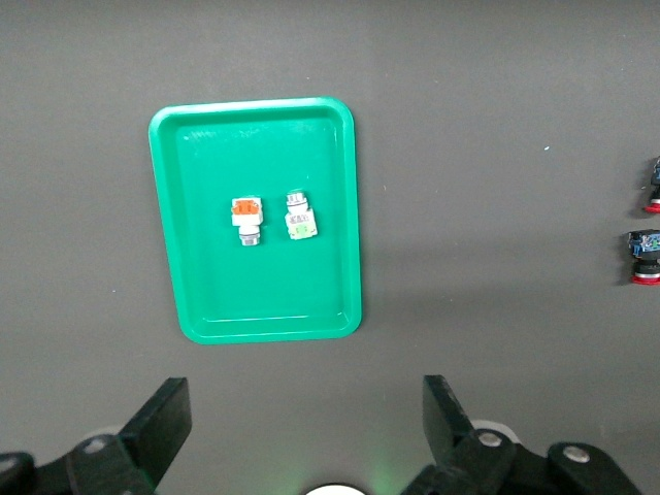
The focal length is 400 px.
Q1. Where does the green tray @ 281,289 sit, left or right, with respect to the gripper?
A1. left

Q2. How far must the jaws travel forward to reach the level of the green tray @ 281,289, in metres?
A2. Roughly 0.428 metres ahead of the tips.

